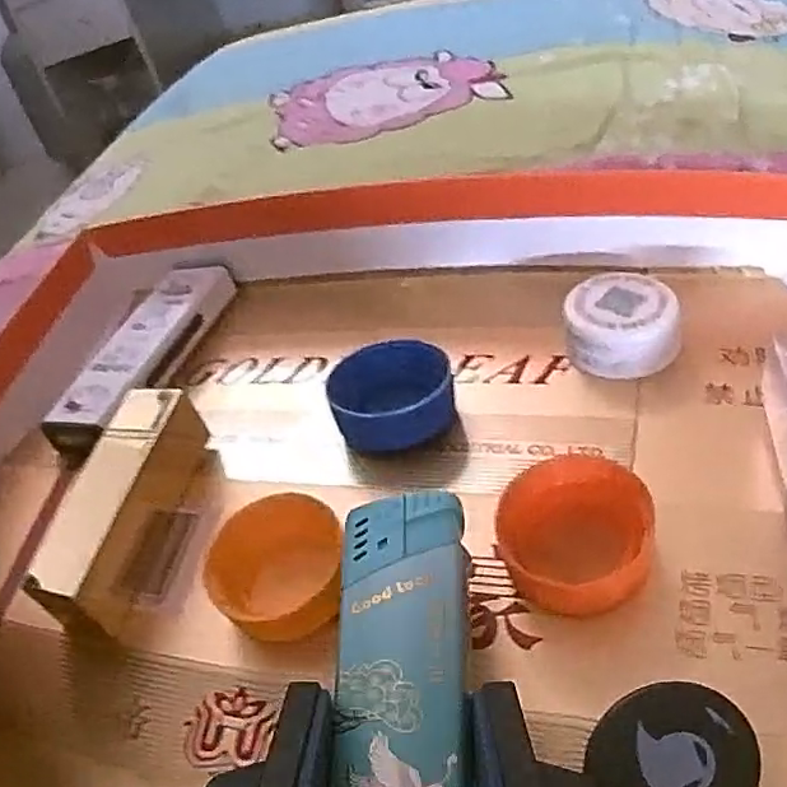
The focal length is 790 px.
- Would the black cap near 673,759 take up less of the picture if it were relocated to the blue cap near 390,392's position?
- Yes
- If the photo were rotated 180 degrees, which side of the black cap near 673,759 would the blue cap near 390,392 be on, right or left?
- Right
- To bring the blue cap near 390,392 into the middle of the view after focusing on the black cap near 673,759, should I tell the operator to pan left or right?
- Left
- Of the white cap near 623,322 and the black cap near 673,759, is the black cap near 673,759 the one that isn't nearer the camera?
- No
